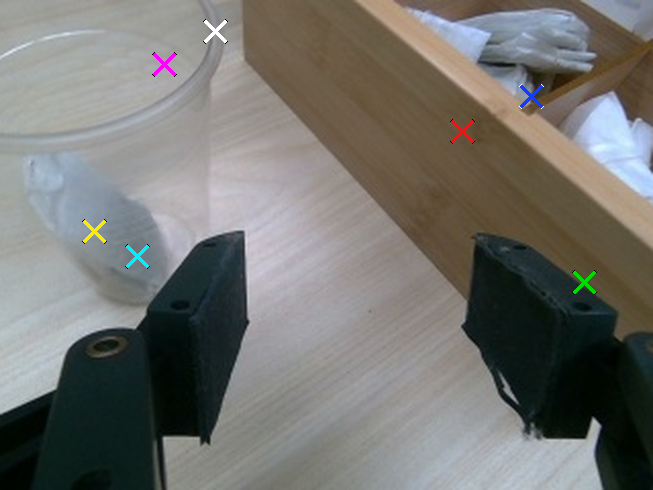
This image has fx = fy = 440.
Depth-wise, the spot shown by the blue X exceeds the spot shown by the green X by 0.045 m.
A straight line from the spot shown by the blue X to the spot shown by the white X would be 0.127 m long.
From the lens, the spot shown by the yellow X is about 0.113 m away.
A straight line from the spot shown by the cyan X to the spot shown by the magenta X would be 0.057 m long.
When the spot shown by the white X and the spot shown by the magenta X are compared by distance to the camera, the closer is the spot shown by the white X.
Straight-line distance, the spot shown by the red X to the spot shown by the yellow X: 0.111 m.
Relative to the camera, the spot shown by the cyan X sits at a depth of 0.130 m.
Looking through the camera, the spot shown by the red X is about 0.140 m away.
